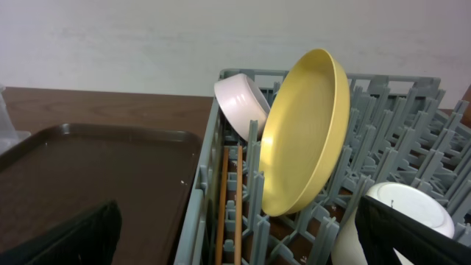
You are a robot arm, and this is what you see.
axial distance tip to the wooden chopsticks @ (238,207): 15.2 centimetres
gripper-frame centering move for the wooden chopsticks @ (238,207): 0.6 centimetres right; 13.1 centimetres down
